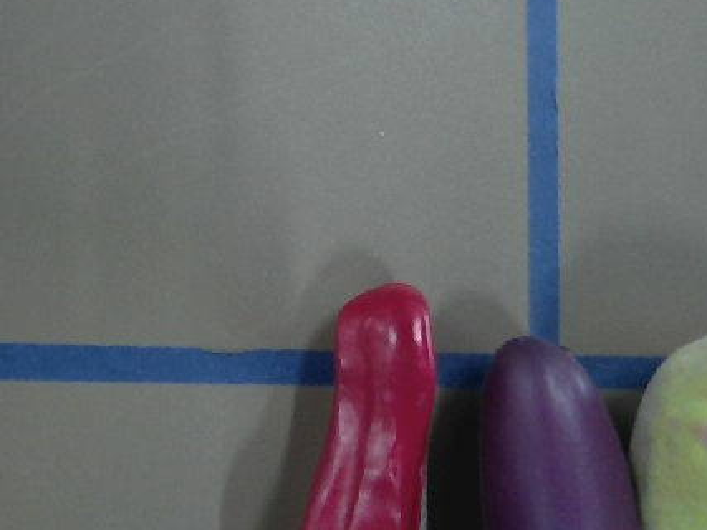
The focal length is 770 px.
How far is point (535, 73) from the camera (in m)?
0.236
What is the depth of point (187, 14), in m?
0.221
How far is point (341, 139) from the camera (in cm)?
22.6
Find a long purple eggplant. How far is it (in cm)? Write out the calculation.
Position in the image: (560, 527)
Edges: (480, 479), (628, 471)
Size in the image = √((628 − 480)² + (479 − 471)²) = 148 px
True size ≈ 3.7 cm
Depth = focal length × true size / size in the image = 770 × 3.7 / 148 = 19.2 cm
